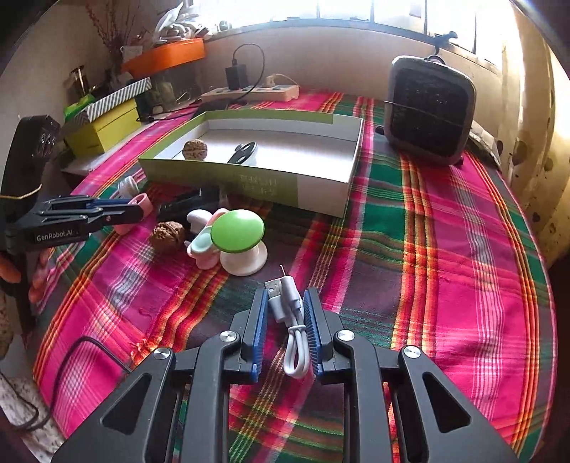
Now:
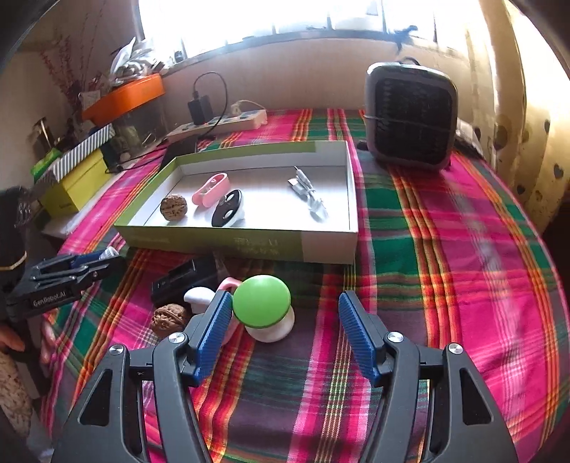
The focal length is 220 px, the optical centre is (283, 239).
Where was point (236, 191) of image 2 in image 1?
[252, 143]
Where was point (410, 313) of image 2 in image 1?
[387, 272]
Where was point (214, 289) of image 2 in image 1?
[212, 213]
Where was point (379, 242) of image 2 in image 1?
[372, 206]
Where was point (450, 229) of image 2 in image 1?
[446, 213]
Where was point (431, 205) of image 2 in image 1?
[433, 190]
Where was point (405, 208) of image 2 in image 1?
[405, 186]
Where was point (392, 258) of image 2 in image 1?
[380, 220]
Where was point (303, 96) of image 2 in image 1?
[337, 80]
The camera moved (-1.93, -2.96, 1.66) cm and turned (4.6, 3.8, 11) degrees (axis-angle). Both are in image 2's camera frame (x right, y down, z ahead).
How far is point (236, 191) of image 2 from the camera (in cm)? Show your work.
In image 1: (252, 143)
Lens distortion: too large to triangulate
Estimated depth: about 20.6 cm
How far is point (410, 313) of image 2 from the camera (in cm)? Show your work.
In image 1: (387, 272)
Lens distortion: too large to triangulate
Estimated depth: about 12.4 cm
